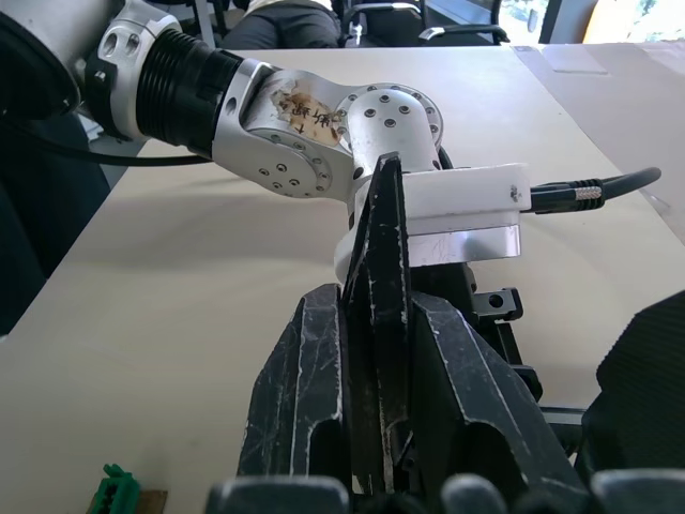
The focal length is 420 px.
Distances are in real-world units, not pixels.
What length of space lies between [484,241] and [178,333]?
16.6cm

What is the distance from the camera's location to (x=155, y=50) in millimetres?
202

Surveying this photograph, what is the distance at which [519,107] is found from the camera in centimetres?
41.2

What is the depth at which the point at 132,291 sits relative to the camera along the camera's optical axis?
0.785 ft

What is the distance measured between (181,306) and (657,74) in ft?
1.83

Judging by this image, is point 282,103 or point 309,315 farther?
point 282,103

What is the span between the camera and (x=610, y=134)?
36.8cm

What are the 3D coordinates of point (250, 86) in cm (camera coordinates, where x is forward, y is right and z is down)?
(20.7, -4.6, -8.2)

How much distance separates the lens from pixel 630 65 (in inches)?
19.45

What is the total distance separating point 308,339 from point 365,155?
143 mm

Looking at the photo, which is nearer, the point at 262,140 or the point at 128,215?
the point at 262,140

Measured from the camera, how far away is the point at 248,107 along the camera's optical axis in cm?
20.9

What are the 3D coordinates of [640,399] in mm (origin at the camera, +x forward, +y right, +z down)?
(87, 62, 31)

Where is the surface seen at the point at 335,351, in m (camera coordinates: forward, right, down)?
(0.066, -0.001, 0.016)

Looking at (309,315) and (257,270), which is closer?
(309,315)

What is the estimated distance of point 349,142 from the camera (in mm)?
208

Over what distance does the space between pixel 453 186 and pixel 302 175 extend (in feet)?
0.39

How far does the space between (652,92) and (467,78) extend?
190 millimetres

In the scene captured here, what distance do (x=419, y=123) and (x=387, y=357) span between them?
15.4 cm

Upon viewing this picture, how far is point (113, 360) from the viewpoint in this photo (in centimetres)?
20.5

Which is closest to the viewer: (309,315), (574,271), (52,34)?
(309,315)

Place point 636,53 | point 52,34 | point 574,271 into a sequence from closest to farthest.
point 52,34, point 574,271, point 636,53

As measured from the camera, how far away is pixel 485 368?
6.6 cm
